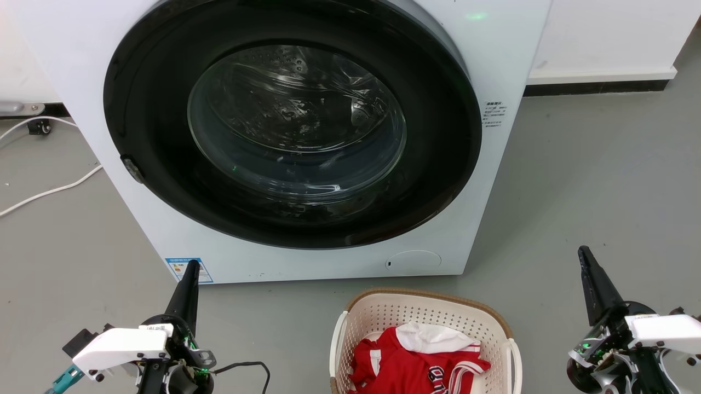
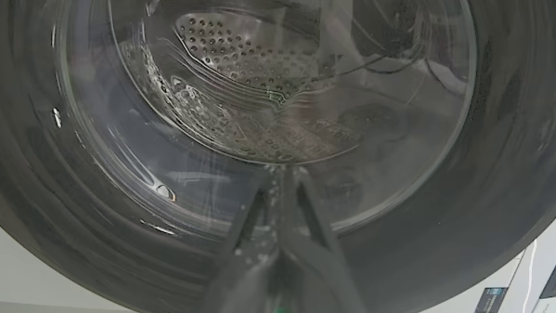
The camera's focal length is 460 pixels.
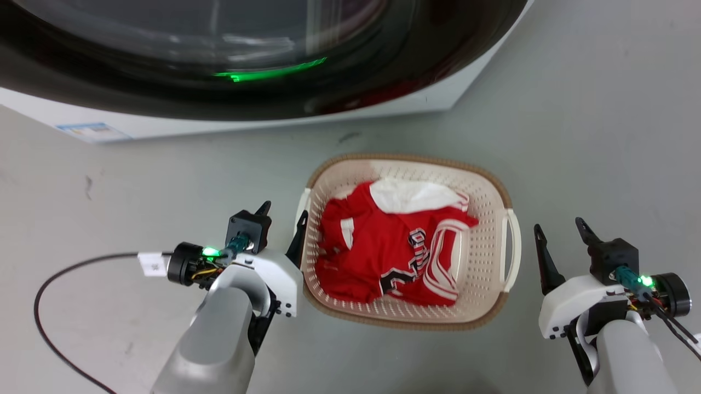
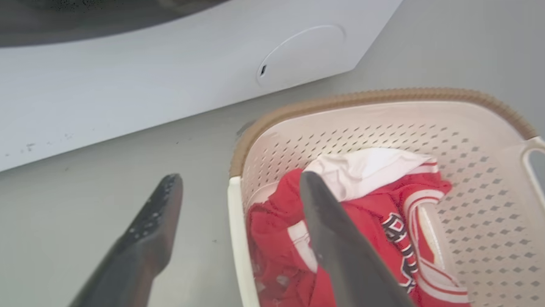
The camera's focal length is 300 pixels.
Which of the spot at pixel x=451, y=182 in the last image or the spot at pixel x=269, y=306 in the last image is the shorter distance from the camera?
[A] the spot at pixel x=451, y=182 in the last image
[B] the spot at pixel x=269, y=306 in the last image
B
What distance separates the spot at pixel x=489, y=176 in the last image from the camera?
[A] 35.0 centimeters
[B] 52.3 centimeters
A
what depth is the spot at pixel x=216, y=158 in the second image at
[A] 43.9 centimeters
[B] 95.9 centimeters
A
